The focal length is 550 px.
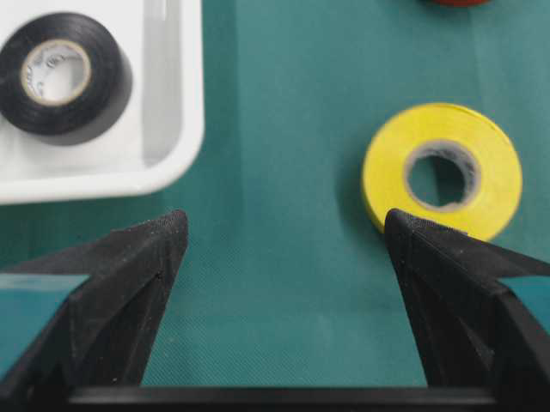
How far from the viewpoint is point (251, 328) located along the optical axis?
270mm

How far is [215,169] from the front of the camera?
11.40 inches

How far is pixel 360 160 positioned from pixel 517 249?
0.089m

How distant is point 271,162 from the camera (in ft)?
0.945

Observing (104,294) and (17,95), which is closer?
(104,294)

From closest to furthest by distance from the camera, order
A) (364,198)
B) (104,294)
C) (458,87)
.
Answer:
(104,294) → (364,198) → (458,87)

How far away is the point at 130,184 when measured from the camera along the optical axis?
251 mm

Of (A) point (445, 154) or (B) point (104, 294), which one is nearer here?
(B) point (104, 294)

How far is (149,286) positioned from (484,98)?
21.9cm

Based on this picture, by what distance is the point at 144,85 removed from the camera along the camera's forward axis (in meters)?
0.303

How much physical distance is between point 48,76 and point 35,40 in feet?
0.068

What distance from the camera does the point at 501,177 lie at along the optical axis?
0.848ft

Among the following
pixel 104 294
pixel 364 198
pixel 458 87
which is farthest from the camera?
pixel 458 87

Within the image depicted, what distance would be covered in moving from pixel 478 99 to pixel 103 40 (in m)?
0.200

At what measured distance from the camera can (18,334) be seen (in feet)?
0.298

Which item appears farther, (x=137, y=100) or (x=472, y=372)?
(x=137, y=100)

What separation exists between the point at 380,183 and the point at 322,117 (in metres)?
0.053

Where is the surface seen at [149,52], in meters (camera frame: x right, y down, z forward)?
(-0.066, -0.084, 0.307)

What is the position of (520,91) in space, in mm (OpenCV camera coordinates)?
(133, -58, 287)

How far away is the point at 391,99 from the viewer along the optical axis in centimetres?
29.1

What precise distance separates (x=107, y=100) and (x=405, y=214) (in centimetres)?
18.7

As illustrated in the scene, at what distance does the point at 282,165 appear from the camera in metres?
0.287

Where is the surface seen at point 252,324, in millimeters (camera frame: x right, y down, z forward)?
(-7, 61, 271)
